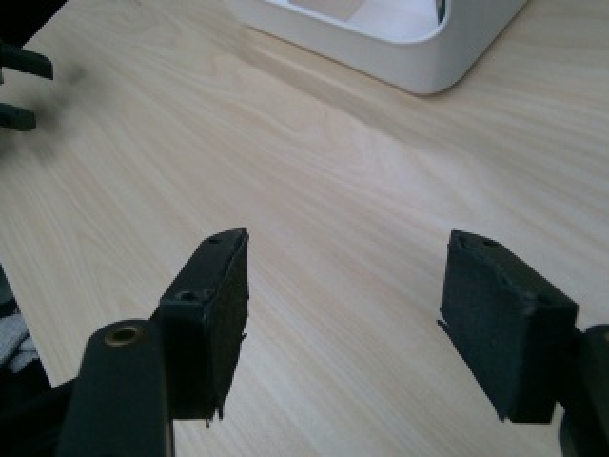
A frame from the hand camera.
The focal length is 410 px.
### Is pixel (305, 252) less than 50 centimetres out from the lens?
yes

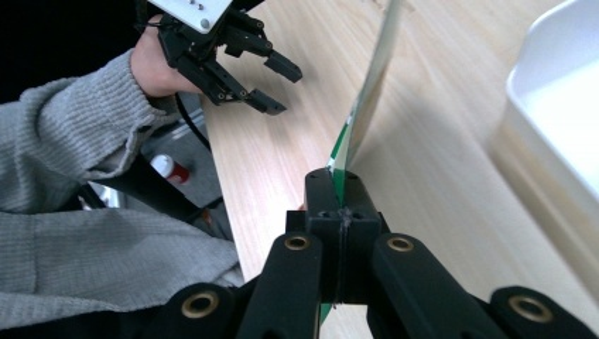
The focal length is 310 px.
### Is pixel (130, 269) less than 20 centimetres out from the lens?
no

